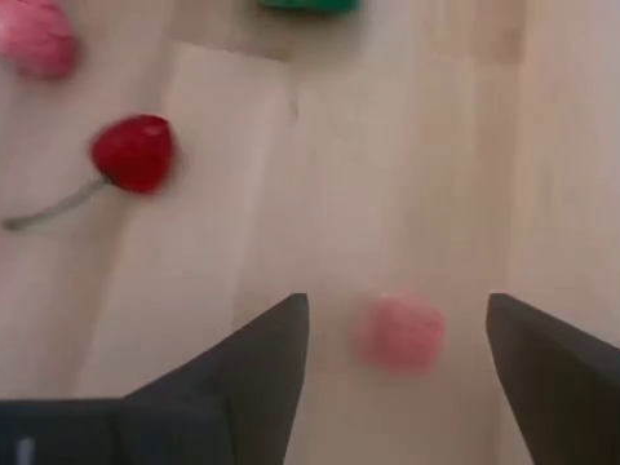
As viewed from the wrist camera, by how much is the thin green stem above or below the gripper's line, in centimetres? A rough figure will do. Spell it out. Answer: up: one centimetre
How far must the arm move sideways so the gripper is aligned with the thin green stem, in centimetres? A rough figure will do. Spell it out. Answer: left: thirteen centimetres
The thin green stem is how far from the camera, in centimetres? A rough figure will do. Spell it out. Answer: fourteen centimetres
